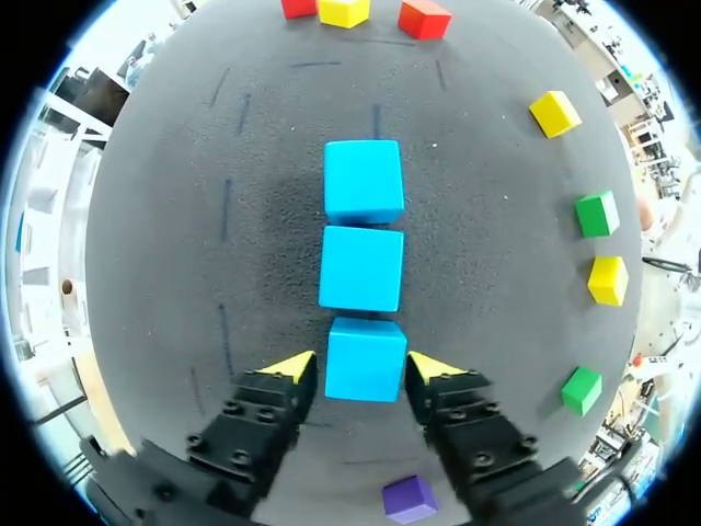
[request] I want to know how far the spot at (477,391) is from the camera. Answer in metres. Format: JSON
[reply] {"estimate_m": 0.068}
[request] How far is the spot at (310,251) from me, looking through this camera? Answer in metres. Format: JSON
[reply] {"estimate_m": 0.111}
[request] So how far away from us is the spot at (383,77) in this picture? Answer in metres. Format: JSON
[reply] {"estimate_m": 0.111}
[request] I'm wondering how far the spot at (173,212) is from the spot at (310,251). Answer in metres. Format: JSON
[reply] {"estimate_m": 0.098}
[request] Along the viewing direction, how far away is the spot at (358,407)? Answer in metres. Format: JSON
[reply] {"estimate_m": 0.113}
